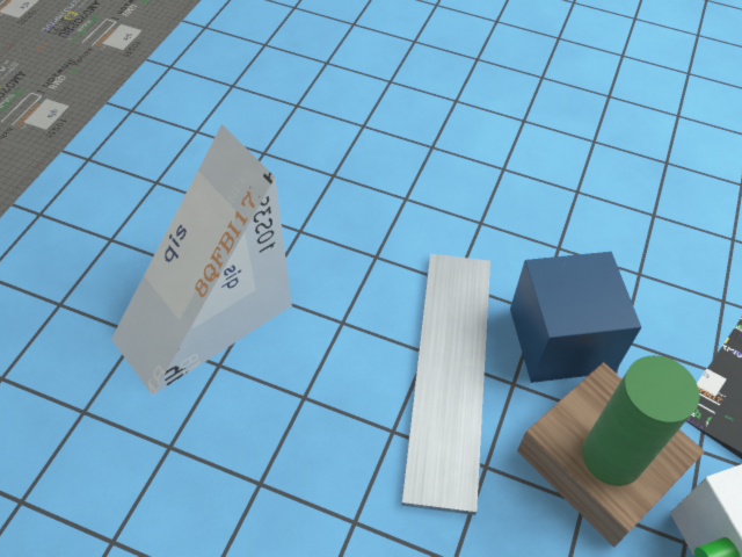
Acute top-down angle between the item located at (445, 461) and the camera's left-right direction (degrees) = 82
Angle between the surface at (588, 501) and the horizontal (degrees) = 89
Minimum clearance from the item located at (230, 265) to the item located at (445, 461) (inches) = 3
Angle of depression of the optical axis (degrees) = 55
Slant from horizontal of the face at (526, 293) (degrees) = 90
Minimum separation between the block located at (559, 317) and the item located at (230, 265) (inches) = 5
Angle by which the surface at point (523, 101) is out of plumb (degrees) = 90
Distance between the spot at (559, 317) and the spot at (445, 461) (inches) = 3
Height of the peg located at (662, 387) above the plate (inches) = 3
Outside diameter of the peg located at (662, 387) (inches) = 1
